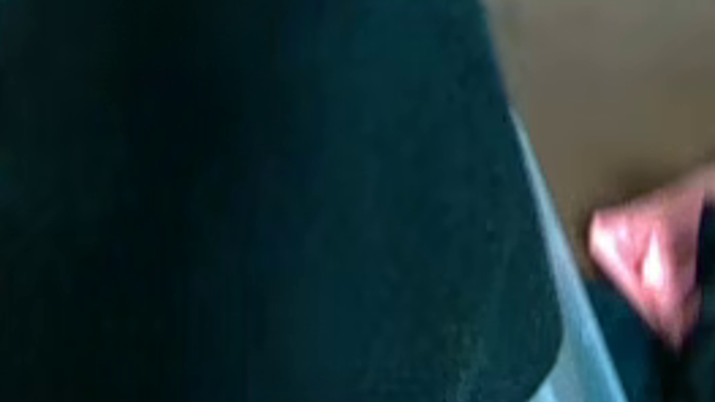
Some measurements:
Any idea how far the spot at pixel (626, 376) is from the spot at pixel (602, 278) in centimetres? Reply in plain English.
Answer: The spot at pixel (602, 278) lies at a distance from the spot at pixel (626, 376) of about 8.3 cm.
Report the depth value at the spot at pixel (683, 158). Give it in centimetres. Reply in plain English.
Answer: The distance from the camera to the spot at pixel (683, 158) is 76.0 cm.
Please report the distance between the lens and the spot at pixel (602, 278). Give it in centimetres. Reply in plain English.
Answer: The z-distance from the camera to the spot at pixel (602, 278) is 64.4 cm.
